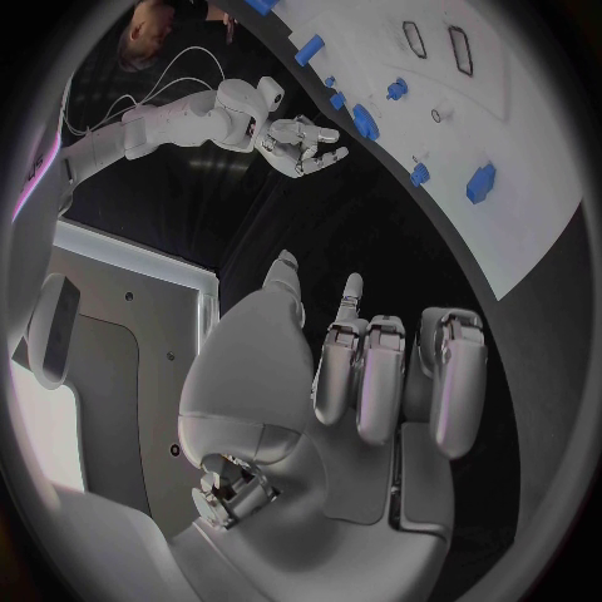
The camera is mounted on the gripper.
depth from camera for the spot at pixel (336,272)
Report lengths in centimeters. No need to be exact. 55 cm
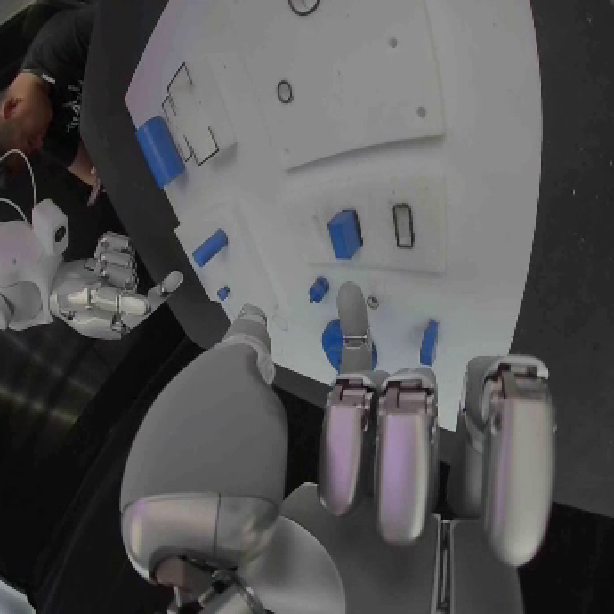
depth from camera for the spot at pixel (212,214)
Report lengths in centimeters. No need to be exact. 25 cm
